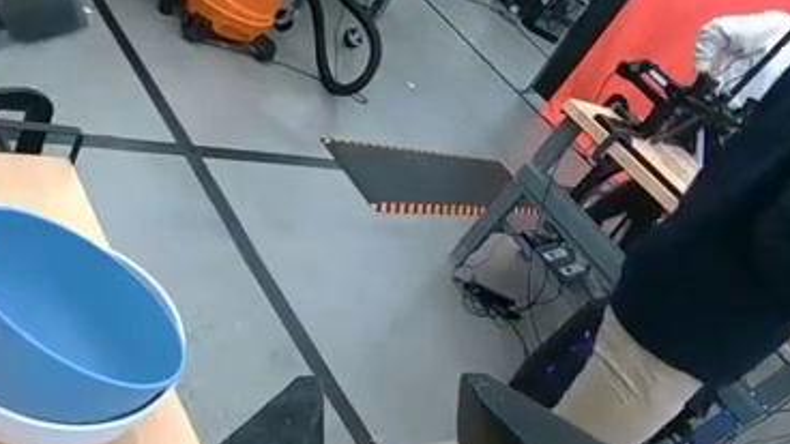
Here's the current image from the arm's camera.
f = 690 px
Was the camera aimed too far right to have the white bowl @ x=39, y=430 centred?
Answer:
Yes
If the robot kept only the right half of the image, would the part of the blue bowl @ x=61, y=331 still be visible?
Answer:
No
